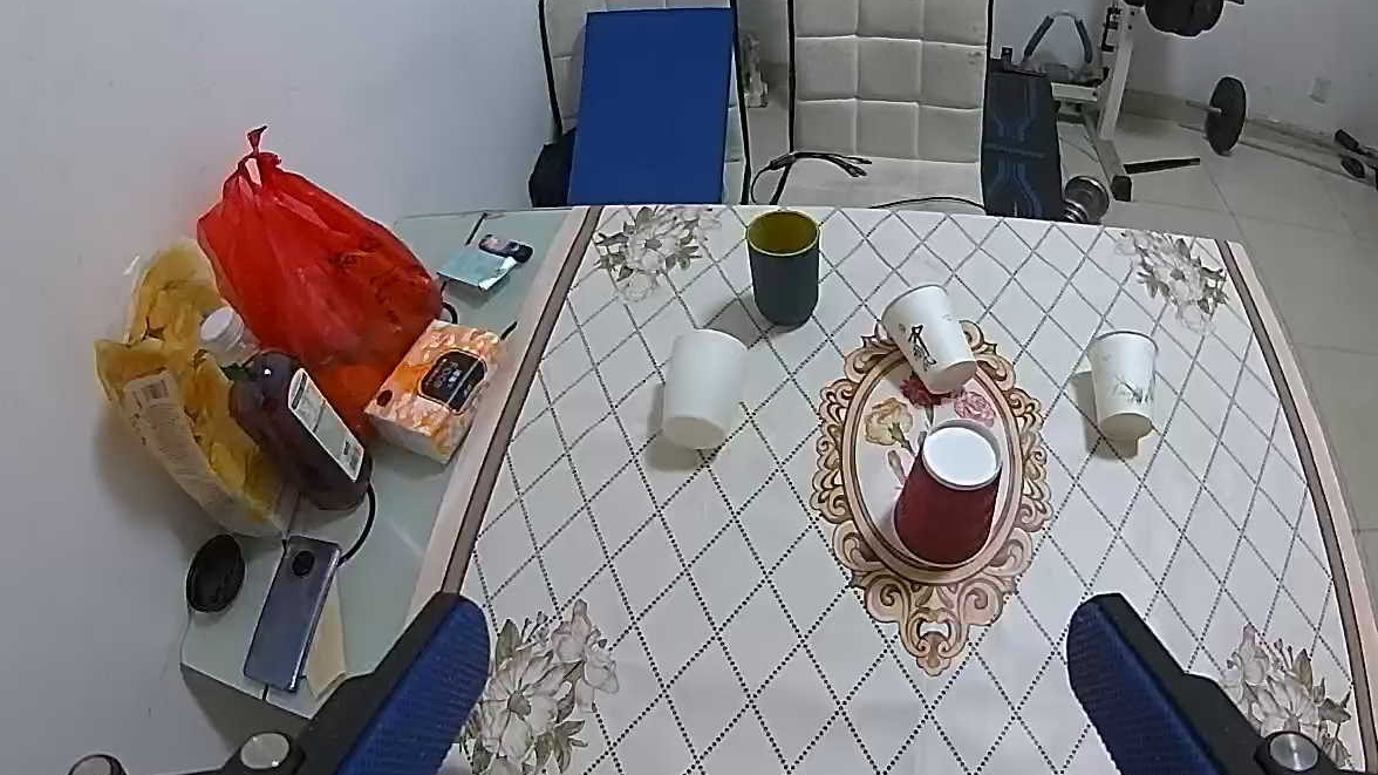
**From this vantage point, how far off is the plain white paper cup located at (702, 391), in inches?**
24.7 inches

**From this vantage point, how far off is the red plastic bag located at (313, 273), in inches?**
24.2 inches

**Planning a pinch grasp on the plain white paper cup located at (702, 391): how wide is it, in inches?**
2.8 inches

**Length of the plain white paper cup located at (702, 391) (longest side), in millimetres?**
113 millimetres

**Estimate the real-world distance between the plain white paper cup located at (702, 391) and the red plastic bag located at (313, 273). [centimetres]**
42.3 centimetres

